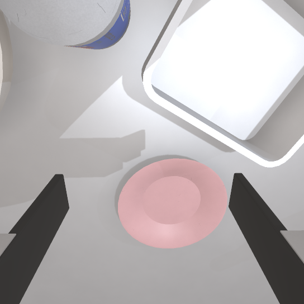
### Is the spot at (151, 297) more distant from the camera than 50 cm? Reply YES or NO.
NO

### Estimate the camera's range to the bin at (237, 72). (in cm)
roughly 23.4 cm

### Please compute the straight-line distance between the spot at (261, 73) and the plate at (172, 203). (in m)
roughly 0.188 m

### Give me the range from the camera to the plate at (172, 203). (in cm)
roughly 29.7 cm

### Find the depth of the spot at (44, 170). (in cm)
roughly 26.9 cm

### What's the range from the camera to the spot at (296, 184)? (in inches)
roughly 11.9 in

